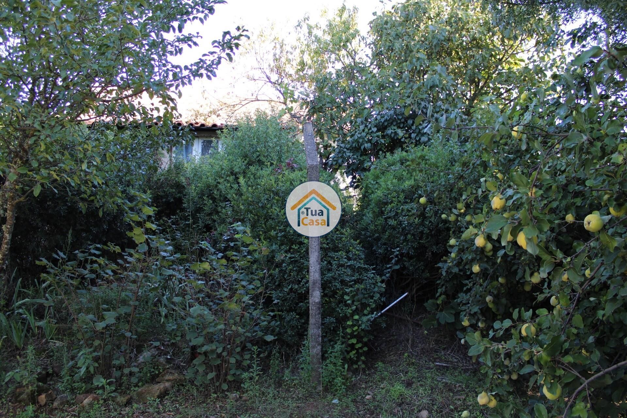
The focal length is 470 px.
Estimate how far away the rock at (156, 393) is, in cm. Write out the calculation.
Endpoints: (135, 397), (172, 384)
Real size ≈ 31.5 cm
Size in the image = √((172 − 135)² + (397 − 384)²) = 39 px
Distance from the camera = focal length × real size / size in the image = 470 × 31.5 / 39 = 379.6 cm
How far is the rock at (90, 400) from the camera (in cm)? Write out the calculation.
Endpoints: (81, 406), (98, 395)
Real size ≈ 15.2 cm
Size in the image = √((98 − 81)² + (406 − 395)²) = 20 px
Distance from the camera = focal length × real size / size in the image = 470 × 15.2 / 20 = 357.2 cm
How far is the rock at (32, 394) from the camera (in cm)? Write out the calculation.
Endpoints: (13, 397), (49, 388)
Real size ≈ 28.1 cm
Size in the image = √((49 − 13)² + (397 − 388)²) = 37 px
Distance from the camera = focal length × real size / size in the image = 470 × 28.1 / 37 = 356.9 cm
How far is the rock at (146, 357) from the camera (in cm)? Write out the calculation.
Endpoints: (136, 364), (156, 348)
Real size ≈ 22.0 cm
Size in the image = √((156 − 136)² + (364 − 348)²) = 26 px
Distance from the camera = focal length × real size / size in the image = 470 × 22.0 / 26 = 397.7 cm
